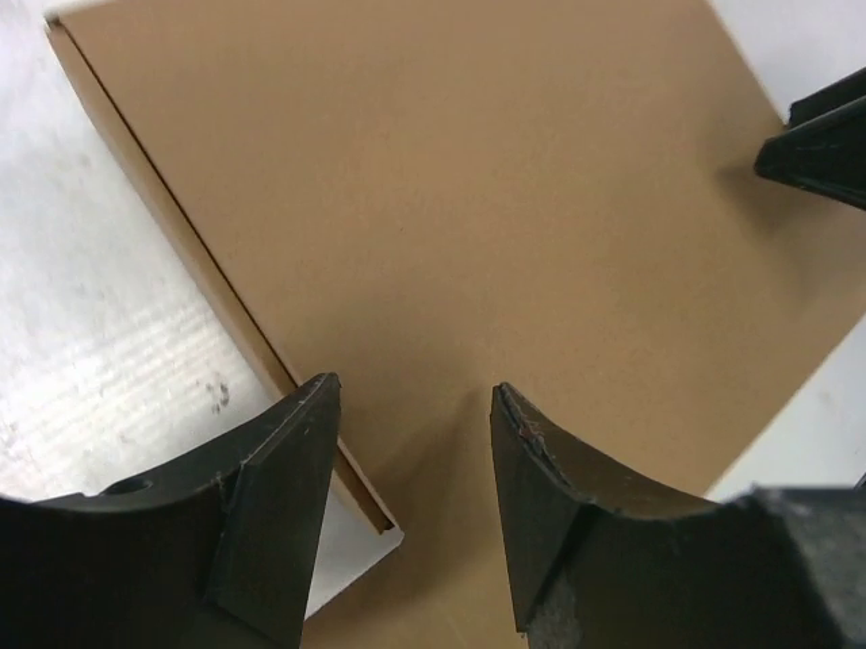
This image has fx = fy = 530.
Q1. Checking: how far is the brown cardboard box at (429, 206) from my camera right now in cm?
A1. 17.6 centimetres.

